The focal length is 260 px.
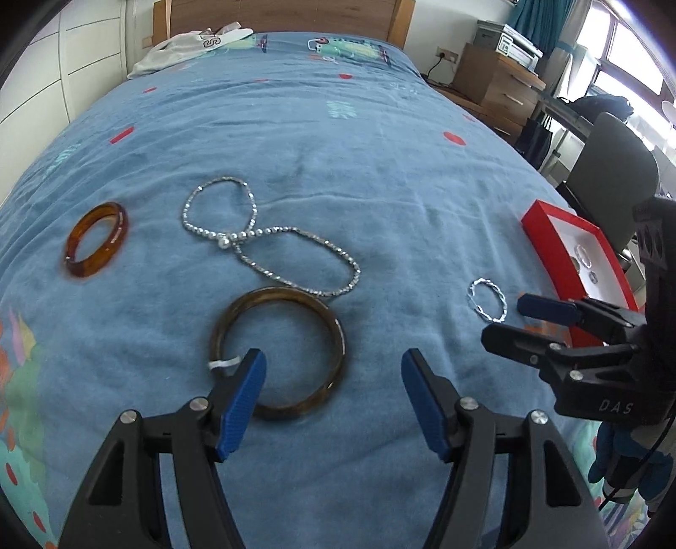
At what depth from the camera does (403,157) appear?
0.270 m

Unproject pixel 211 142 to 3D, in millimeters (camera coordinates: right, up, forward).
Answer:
(-135, 156, 231)

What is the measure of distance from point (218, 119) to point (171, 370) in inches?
12.27

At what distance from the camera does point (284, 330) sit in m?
0.143

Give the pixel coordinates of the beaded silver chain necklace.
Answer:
(262, 240)

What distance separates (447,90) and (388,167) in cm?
157.8

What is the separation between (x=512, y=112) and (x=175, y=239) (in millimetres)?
1957

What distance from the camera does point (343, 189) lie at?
210mm

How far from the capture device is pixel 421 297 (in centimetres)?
16.4

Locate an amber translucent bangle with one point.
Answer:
(96, 240)

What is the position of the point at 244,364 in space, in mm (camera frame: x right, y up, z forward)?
(-37, -33, 98)

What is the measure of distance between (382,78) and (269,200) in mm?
724

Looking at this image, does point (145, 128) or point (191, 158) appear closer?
point (191, 158)

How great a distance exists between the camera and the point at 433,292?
0.548 ft

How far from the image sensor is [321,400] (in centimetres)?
12.5

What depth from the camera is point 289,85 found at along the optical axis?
40.3 cm

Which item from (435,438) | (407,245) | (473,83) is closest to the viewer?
(435,438)

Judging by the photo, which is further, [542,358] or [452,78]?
[452,78]

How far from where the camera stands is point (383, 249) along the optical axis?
179 mm

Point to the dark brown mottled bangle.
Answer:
(278,350)
